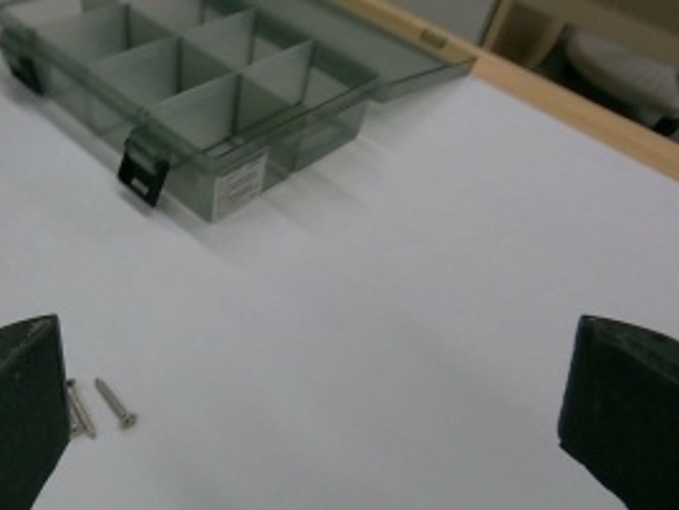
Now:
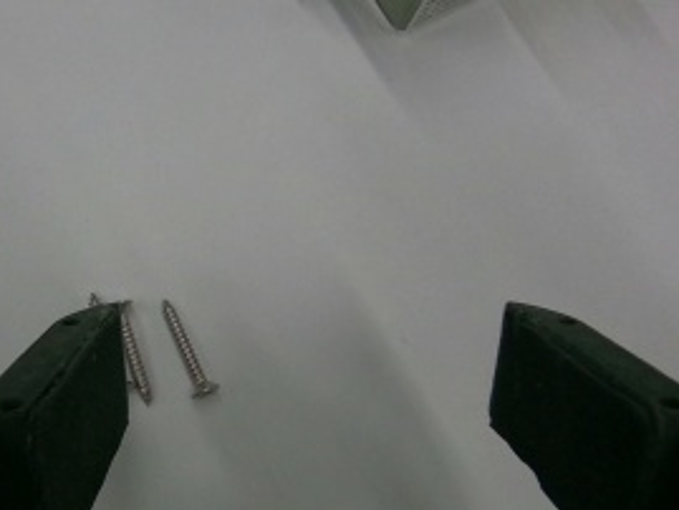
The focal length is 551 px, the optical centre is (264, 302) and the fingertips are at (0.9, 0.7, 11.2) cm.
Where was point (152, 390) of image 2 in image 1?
[96, 429]
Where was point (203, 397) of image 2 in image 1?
[128, 427]
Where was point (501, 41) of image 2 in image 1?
[269, 218]
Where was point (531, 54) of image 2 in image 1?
[289, 221]
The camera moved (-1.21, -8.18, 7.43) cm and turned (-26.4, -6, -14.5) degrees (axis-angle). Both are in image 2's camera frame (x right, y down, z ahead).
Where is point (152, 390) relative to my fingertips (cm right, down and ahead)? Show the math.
Match in image 1: (96, 429)
Lens distortion: small
Corrected for the turn = (96, 429) rotated by (26.4, 6, 14.5) degrees = (162, 134)
Disparity in y = 134 - 390 = -256 px
Pixels from centre = 134 - 302 = -168 px
Depth = (focal length * move down - pixels from centre * move ahead) / disparity = (551 * (-8.18) - (-168) * 7.43) / (-256) = (-4507.18 - (-1248.24)) / (-256) = -3258.94 / (-256) = 12.7 cm
Right of the camera = (x - centre x) * depth / focal length = (152 - 264) * 12.7 / 551 = -2.6 cm
Down from the camera = (y - centre y) * depth / focal length = (390 - 302) * 12.7 / 551 = 2.0 cm
Offset = (right, down, depth) - fingertips = (-2.6, 2.0, 12.7) - (0.9, 0.7, 11.2) = (-3.5, 1.3, 1.5) cm
Would closing now pinch that exact spot? maybe
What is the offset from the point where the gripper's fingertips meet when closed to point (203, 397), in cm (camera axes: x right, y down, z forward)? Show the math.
Match in image 1: (128, 427)
Lens distortion: small
Corrected for the turn = (128, 427) rotated by (26.4, 6, 14.5) degrees = (192, 140)
Disparity in y = 140 - 397 = -257 px
Pixels from centre = 140 - 302 = -162 px
Depth = (focal length * move down - pixels from centre * move ahead) / disparity = (551 * (-8.18) - (-162) * 7.43) / (-257) = (-4507.18 - (-1203.66)) / (-257) = -3303.52 / (-257) = 12.9 cm
Right of the camera = (x - centre x) * depth / focal length = (203 - 264) * 12.9 / 551 = -1.4 cm
Down from the camera = (y - centre y) * depth / focal length = (397 - 302) * 12.9 / 551 = 2.2 cm
Offset = (right, down, depth) - fingertips = (-1.4, 2.2, 12.9) - (0.9, 0.7, 11.2) = (-2.3, 1.5, 1.7) cm
Would closing now pinch that exact spot? no
